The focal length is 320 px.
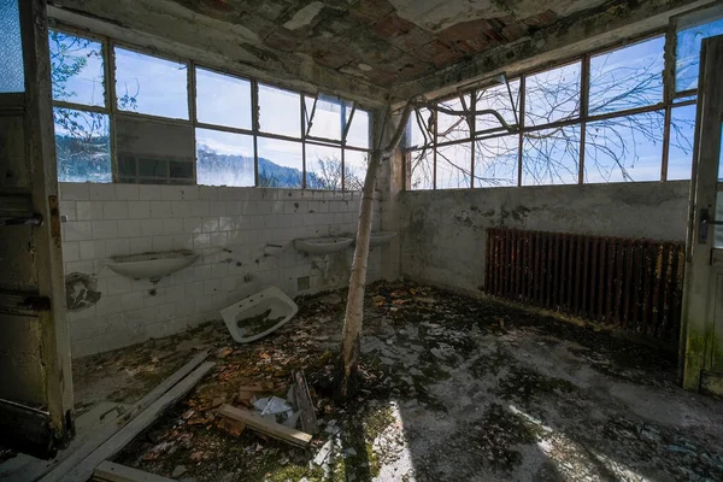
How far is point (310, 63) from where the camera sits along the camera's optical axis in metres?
3.64

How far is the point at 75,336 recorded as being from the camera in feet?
8.45

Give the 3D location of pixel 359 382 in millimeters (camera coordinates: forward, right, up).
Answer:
(2221, -12, -974)

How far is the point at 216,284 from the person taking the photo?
3322mm

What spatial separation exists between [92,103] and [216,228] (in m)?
1.39

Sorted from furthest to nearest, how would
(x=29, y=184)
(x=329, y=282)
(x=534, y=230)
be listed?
1. (x=329, y=282)
2. (x=534, y=230)
3. (x=29, y=184)

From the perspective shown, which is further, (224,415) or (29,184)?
(224,415)

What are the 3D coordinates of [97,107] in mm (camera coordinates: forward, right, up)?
(2645, -2168, 1091)

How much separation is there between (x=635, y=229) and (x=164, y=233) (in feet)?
13.6

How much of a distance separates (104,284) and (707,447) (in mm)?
4068

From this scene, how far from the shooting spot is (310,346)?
2.81m

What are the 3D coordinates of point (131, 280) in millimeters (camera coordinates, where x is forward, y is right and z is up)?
(2803, -1994, -340)

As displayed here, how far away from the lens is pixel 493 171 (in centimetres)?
380

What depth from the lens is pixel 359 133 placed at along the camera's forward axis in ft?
15.2

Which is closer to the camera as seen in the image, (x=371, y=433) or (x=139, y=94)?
(x=371, y=433)

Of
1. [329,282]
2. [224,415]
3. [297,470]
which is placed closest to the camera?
[297,470]

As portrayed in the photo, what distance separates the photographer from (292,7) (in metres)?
2.64

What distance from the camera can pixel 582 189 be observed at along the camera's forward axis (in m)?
3.07

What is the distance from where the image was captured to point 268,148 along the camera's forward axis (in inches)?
145

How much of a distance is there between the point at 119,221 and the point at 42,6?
185 centimetres

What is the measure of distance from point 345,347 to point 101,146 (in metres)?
2.61

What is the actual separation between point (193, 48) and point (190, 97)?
1.37ft
